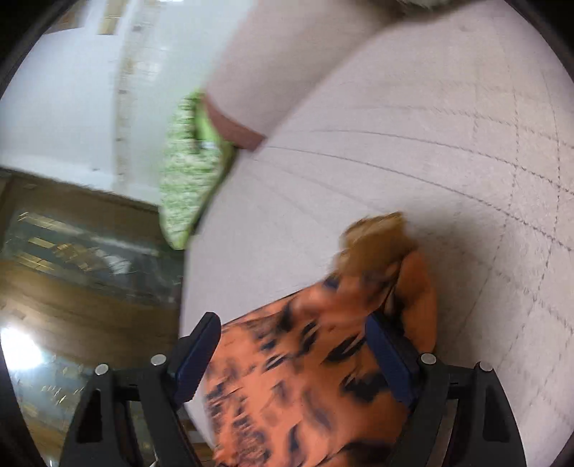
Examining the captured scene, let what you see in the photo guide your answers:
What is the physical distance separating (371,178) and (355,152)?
2.14 inches

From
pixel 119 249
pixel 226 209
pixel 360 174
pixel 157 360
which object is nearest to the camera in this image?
pixel 157 360

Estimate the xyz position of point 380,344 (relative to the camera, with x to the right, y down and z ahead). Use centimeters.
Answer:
(4.3, 4.5, 9.0)

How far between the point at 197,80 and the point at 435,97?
32.10 inches

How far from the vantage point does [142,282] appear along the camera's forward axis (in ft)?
3.063

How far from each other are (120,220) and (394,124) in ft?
4.089

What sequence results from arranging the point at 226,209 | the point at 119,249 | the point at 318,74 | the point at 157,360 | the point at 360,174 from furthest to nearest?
the point at 119,249 > the point at 226,209 > the point at 318,74 > the point at 360,174 > the point at 157,360

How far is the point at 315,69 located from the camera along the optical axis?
329 mm

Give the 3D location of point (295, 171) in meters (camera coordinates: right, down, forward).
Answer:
(0.012, -0.134, 0.368)

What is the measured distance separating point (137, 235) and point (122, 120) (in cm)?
59.6

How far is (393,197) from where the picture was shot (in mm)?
199

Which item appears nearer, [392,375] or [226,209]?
[392,375]

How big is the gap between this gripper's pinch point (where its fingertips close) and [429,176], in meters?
0.170

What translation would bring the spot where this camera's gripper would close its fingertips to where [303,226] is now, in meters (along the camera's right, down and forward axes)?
(0.020, -0.068, 0.182)

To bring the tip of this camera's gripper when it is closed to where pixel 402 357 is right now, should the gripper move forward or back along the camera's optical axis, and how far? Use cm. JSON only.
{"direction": "back", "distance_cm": 5.8}

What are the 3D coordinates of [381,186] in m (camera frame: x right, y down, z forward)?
(0.098, -0.066, 0.214)

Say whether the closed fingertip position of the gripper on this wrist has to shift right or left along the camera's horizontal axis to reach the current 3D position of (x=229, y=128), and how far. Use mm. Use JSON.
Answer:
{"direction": "left", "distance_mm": 161}

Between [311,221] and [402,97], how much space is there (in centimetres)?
21.2

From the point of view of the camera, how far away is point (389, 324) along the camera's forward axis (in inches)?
3.76

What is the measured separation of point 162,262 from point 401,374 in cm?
118.3

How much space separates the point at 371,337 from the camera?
10.2cm

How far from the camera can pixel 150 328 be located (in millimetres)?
895

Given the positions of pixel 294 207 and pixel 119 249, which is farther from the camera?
pixel 119 249

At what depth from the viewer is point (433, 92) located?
0.526 ft

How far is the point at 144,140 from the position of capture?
31.11 inches

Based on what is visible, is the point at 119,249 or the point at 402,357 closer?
the point at 402,357

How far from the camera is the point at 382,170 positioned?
8.46 inches
